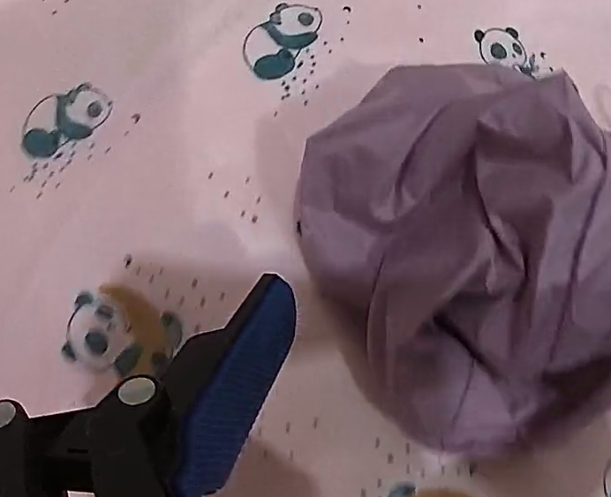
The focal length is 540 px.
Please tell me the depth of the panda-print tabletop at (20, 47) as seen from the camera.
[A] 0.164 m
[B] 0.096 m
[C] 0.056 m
[A]
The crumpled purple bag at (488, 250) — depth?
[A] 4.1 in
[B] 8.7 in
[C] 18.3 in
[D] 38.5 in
[A]
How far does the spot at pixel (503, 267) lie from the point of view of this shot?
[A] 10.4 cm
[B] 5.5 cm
[A]
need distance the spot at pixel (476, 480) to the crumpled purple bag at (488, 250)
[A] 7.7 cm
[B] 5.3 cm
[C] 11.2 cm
[A]
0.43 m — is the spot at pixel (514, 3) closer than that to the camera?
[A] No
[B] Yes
[B]
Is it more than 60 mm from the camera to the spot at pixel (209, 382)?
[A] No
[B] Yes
[B]
